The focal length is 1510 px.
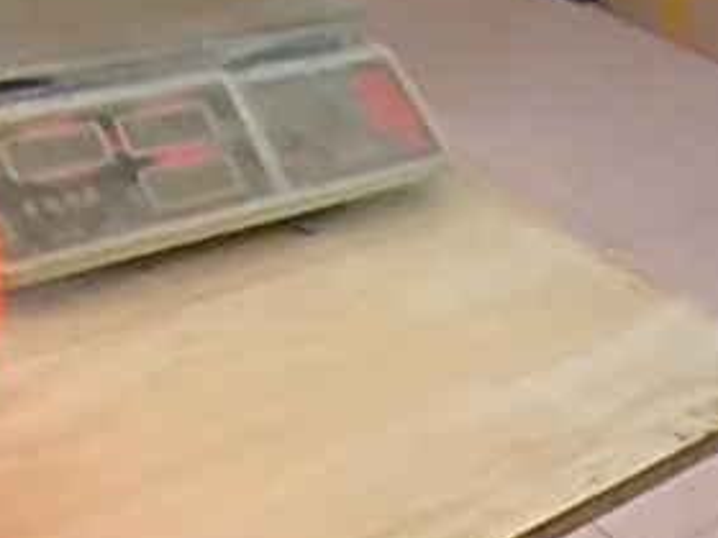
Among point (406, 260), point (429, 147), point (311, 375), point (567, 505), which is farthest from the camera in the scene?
point (429, 147)

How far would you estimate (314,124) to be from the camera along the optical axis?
95.7 cm

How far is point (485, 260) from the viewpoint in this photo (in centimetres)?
89.2

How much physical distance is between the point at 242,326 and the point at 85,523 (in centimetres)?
16.8

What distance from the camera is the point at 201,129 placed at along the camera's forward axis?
896 millimetres

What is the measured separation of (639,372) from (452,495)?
0.16m

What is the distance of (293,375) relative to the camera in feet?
2.52

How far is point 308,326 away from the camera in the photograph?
806 millimetres

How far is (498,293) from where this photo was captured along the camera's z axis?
860 mm

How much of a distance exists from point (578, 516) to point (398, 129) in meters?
0.38

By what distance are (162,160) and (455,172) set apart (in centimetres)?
21.1

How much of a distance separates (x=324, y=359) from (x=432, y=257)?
0.464 feet

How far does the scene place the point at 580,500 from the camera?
69.2 centimetres

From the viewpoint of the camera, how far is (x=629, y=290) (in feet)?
2.87

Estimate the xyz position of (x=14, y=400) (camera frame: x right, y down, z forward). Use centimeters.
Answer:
(-16.8, 6.4, 73.9)

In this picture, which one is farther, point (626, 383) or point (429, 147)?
point (429, 147)

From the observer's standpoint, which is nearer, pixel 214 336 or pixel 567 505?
pixel 567 505

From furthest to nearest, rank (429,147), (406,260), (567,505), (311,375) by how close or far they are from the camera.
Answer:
(429,147) → (406,260) → (311,375) → (567,505)

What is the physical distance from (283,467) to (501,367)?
0.14 meters

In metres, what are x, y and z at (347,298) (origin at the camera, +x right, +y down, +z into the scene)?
(-0.006, 0.016, 0.838)

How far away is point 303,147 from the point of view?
3.105ft

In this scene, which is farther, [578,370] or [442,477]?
[578,370]

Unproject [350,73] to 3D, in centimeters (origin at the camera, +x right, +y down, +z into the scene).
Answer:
(-0.6, -12.8, 98.6)
